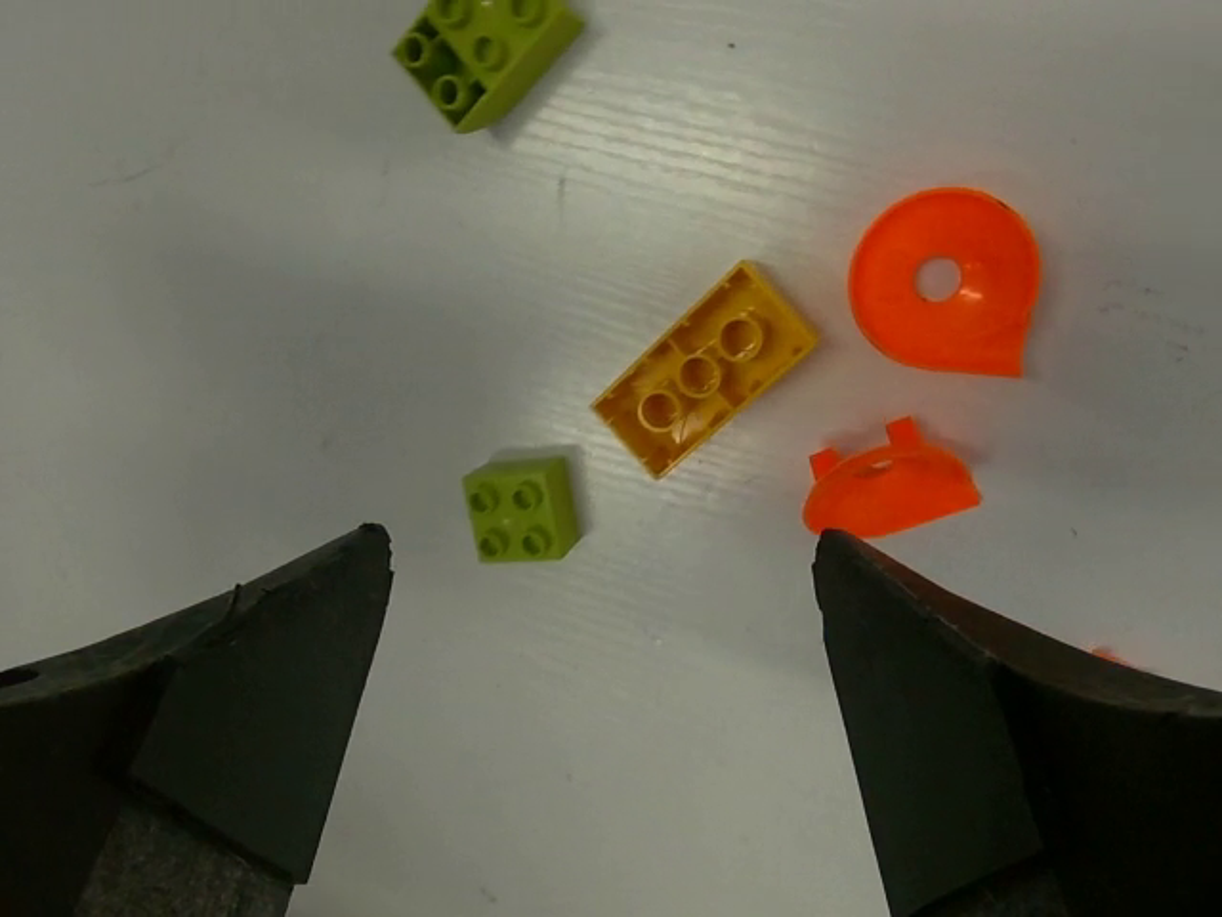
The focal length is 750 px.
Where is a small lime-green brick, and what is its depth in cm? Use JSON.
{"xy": [524, 507], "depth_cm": 24.9}
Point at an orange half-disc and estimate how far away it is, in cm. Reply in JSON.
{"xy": [890, 490], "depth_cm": 22.3}
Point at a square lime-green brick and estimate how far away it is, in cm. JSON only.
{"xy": [491, 52], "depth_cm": 21.4}
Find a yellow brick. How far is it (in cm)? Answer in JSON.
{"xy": [701, 369], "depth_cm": 22.3}
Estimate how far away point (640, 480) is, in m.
0.256
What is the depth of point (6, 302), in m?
0.318
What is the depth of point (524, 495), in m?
0.251
